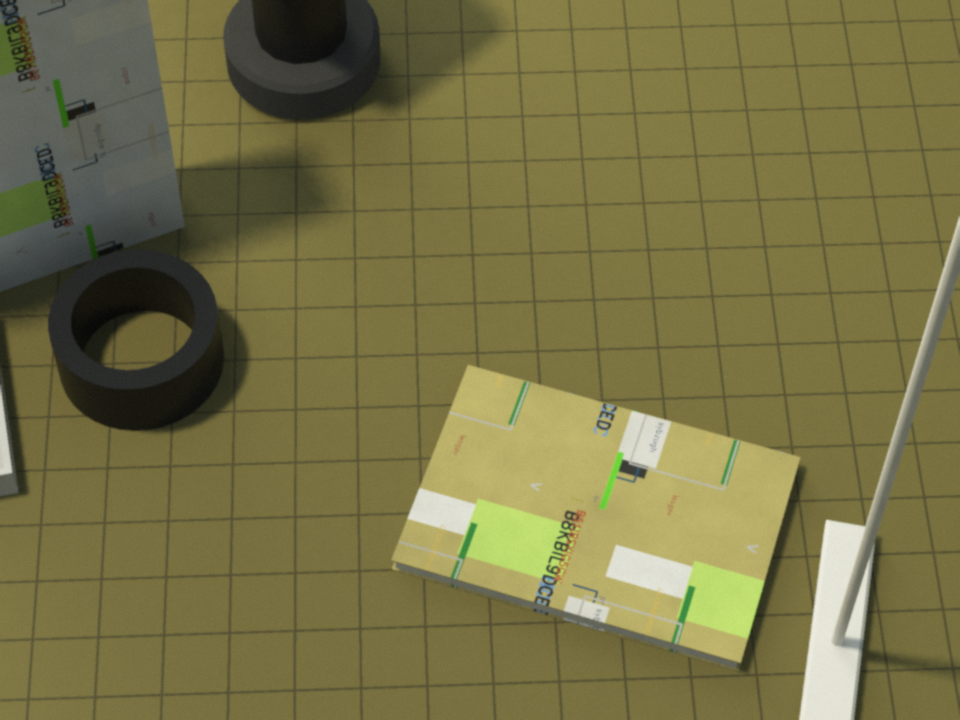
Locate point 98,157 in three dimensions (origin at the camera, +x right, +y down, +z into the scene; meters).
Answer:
(-0.235, -0.125, 1.424)

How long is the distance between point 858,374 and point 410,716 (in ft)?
1.20

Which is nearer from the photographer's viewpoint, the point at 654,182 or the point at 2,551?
the point at 2,551

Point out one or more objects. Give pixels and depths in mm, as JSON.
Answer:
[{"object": "book", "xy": [599, 516], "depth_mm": 1387}]

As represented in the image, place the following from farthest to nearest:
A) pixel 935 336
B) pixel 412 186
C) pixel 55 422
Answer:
pixel 412 186, pixel 55 422, pixel 935 336

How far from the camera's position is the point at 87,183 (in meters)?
1.44

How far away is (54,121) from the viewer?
1.38 meters

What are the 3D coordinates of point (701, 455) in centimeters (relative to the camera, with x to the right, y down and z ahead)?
(13.5, 5.8, 141.1)

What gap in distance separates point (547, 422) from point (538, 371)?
0.05 m

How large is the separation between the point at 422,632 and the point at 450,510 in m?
0.08

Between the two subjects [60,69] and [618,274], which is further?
[618,274]

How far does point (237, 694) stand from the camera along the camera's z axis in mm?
1334

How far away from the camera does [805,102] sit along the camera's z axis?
1580 millimetres

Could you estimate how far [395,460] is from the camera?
4.663ft

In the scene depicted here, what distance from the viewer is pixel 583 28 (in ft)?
5.30

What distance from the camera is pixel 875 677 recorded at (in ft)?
4.41

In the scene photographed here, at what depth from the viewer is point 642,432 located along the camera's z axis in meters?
1.42

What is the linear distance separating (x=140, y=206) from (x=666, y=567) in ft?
1.34
